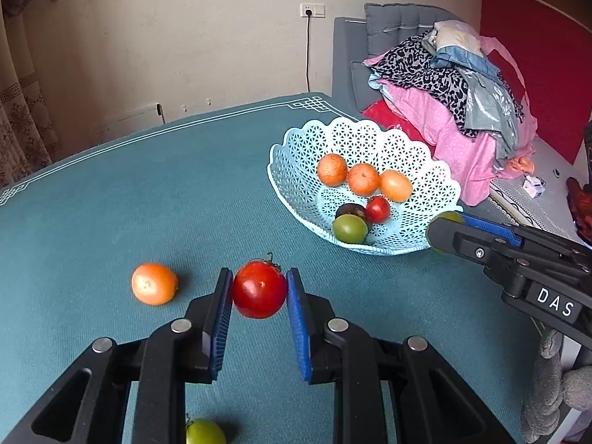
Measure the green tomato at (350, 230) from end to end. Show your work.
Real size ≈ 2.5 cm
Edge pixels: (350, 214), (350, 243)
Apparent size = 243 - 214 = 29 px
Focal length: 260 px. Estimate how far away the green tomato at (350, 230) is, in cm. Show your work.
Distance = focal length · real size / apparent size = 260 · 2.5 / 29 = 22.4 cm
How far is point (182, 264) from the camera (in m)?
0.247
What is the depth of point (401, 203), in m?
0.286
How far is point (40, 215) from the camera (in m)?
0.299
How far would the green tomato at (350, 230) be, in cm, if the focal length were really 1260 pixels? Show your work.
Distance = focal length · real size / apparent size = 1260 · 2.5 / 29 = 108.6 cm
